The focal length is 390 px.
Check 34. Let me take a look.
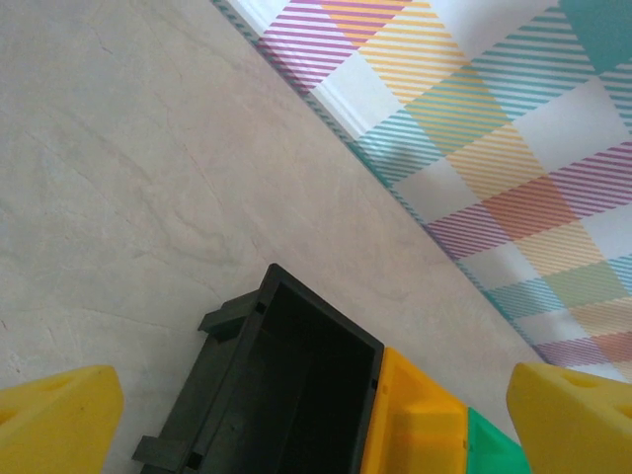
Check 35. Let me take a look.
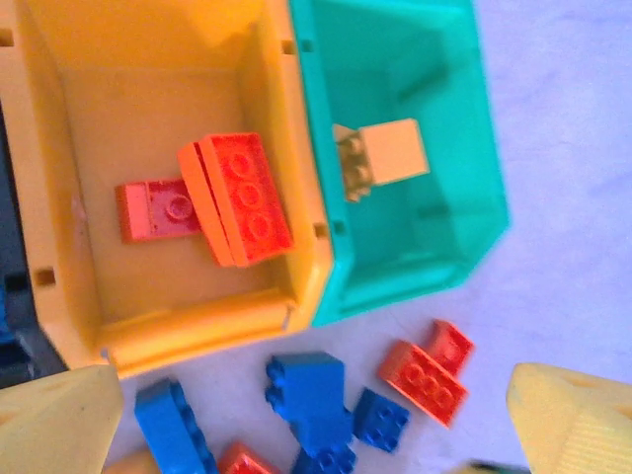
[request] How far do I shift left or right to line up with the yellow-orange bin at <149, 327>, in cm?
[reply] left 8.1
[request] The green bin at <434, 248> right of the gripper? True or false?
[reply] True.
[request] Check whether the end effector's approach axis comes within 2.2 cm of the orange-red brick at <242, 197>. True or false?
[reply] False.
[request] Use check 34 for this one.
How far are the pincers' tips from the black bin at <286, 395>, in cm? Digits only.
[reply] 25.2
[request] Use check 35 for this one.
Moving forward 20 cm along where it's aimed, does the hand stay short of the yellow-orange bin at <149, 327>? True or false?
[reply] False.
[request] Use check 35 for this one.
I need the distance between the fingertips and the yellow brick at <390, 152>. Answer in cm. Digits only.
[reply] 15.5
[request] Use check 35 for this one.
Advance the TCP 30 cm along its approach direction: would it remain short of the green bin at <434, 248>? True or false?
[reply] False.
